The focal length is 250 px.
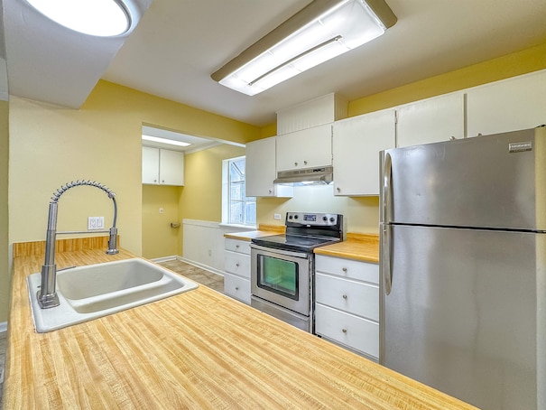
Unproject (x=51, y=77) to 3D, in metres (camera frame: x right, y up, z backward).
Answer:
(-1.30, 0.75, -1.48)

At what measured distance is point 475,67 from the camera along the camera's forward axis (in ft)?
6.25

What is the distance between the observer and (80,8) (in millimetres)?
976

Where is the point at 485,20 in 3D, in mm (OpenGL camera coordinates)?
(1227, 1068, -1438)

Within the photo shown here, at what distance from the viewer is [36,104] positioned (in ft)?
5.98

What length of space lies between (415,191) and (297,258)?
3.66 ft

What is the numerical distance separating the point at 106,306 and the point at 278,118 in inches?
97.0

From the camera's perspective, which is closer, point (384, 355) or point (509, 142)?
point (509, 142)

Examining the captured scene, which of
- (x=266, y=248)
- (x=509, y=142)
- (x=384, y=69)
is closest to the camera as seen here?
(x=509, y=142)

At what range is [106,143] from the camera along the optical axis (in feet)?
7.02

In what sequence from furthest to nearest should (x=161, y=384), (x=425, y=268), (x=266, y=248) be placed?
(x=266, y=248)
(x=425, y=268)
(x=161, y=384)

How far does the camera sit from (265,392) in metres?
0.52

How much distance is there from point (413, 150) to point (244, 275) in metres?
2.17

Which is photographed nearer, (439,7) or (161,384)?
(161,384)

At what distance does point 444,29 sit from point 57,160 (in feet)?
9.23

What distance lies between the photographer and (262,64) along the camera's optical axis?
5.74ft

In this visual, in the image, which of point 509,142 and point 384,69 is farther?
point 384,69

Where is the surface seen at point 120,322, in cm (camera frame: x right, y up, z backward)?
(-49, -38, -81)

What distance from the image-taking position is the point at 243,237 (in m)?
2.91

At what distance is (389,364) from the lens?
1547 mm

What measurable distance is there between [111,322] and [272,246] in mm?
1711

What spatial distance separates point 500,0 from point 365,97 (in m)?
1.25

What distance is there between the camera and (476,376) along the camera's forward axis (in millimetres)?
1265
